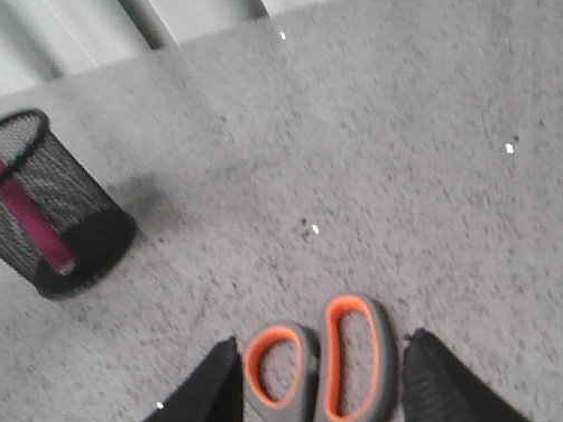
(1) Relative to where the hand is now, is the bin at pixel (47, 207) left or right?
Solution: Should be left.
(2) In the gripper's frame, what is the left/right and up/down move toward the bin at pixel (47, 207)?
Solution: You'd move 173 mm to the left and 40 mm down.
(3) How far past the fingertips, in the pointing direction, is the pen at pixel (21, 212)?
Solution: Around 228 mm to go.
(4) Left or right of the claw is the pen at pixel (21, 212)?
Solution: Left, I think.
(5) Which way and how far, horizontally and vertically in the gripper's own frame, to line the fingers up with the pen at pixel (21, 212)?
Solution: The in-plane displacement from the gripper axis to the pen at pixel (21, 212) amounts to 185 mm to the left and 40 mm down.
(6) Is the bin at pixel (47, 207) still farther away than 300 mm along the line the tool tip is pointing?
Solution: nope
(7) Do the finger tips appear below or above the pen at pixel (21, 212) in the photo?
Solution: The finger tips appear below the pen at pixel (21, 212) in the photo.
